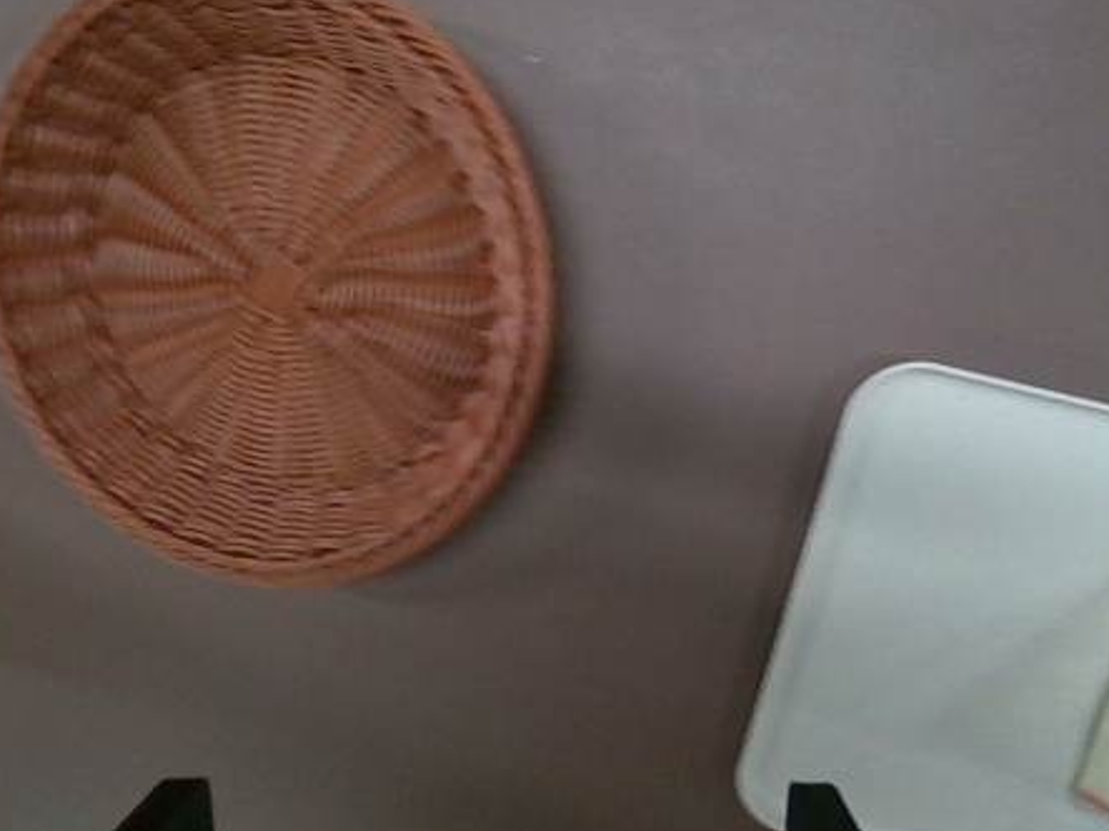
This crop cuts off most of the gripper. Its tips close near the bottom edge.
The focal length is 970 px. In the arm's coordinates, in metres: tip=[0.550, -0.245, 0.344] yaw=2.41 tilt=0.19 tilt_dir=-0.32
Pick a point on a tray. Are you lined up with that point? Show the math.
Tray: at (992, 529)
Going straight down, the gripper lands at: (668, 424)
Offset right in the image: about 0.160 m
Offset up in the image: about -0.048 m
Image right, in the arm's axes = (cos(yaw), sin(yaw)) = (cos(2.41), sin(2.41)) = (-0.744, 0.668)
Image up, in the arm's axes = (-sin(yaw), cos(yaw)) = (-0.668, -0.744)
Move = offset right * image right + offset up * image up = 0.160 * (-0.744, 0.668) + (-0.048) * (-0.668, -0.744) = (-0.087, 0.143) m
Target = tip + move = (0.550, -0.245) + (-0.087, 0.143) = (0.463, -0.102) m
Length of the move = sqrt((-0.087)^2 + 0.143^2) = 0.167 m
Lined up (within 0.02 m)? 0.167 >= 0.02, so no
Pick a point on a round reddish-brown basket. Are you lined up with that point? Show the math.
Round reddish-brown basket: at (264, 256)
Going straight down, the gripper lands at: (668, 424)
Offset right in the image: about -0.204 m
Offset up in the image: about 0.085 m
Image right, in the arm's axes = (cos(yaw), sin(yaw)) = (cos(2.41), sin(2.41)) = (-0.744, 0.668)
Image up, in the arm's axes = (-sin(yaw), cos(yaw)) = (-0.668, -0.744)
Move = offset right * image right + offset up * image up = -0.204 * (-0.744, 0.668) + 0.085 * (-0.668, -0.744) = (0.095, -0.200) m
Target = tip + move = (0.550, -0.245) + (0.095, -0.200) = (0.645, -0.445) m
Length of the move = sqrt(0.095^2 + (-0.200)^2) = 0.221 m
Lined up (within 0.02 m)? 0.221 >= 0.02, so no
